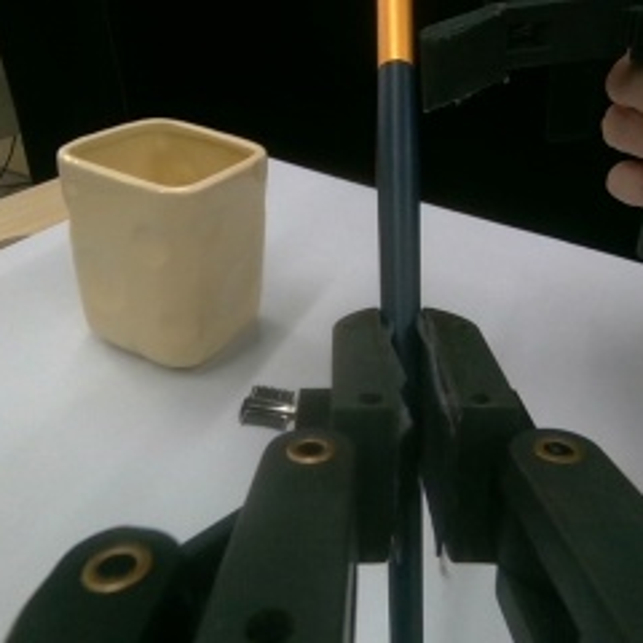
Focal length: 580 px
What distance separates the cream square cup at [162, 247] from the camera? Approximately 273 millimeters.
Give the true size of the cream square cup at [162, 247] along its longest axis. Approximately 138 millimeters.
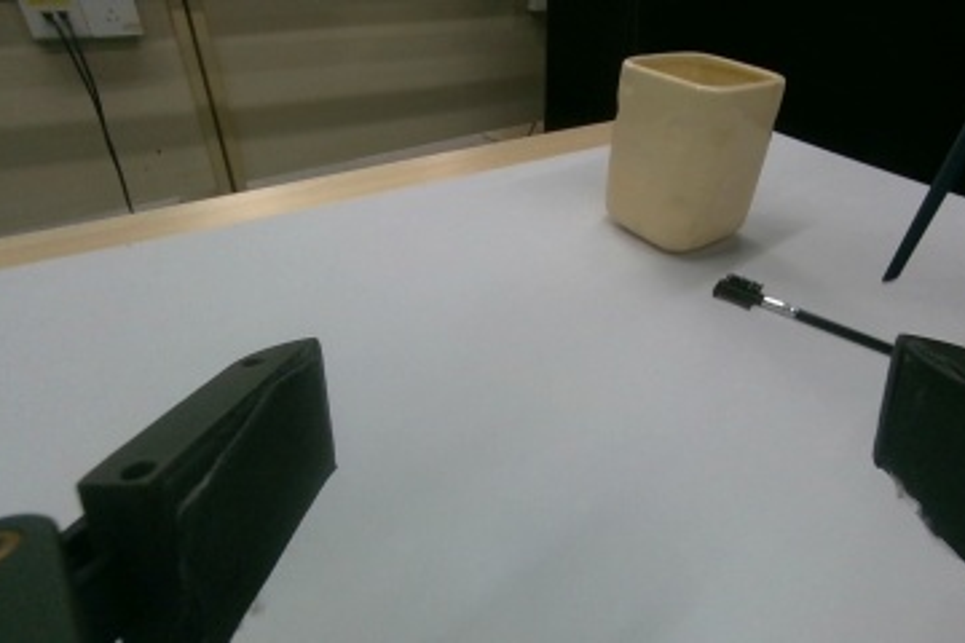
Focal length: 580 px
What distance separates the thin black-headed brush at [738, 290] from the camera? Approximately 355 millimeters.
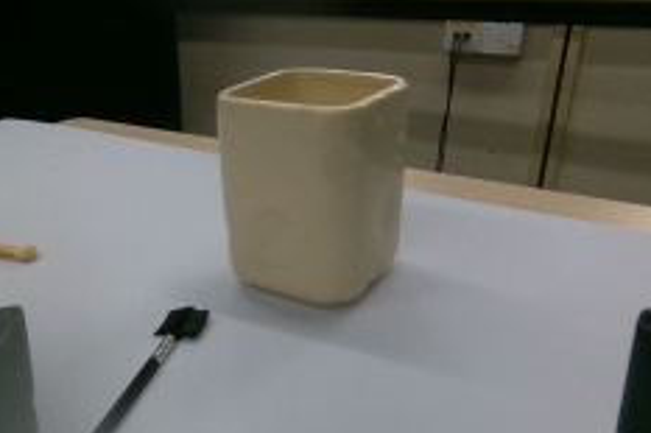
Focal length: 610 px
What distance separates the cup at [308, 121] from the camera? Approximately 278 millimeters.
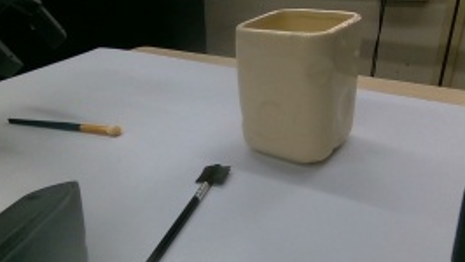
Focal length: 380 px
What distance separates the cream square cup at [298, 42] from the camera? Approximately 264 millimeters.
